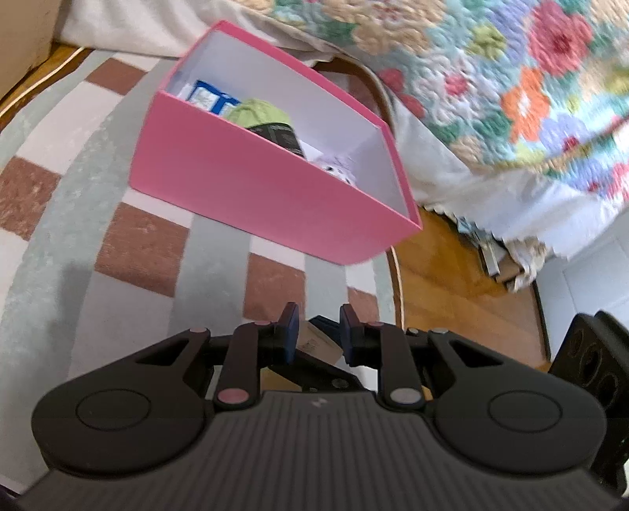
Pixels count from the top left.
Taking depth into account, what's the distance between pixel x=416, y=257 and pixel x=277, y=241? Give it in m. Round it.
0.31 meters
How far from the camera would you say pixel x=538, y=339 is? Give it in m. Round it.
1.09 meters
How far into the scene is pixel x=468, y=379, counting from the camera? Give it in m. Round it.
0.06 meters
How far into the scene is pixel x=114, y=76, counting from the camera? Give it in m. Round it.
0.25 meters
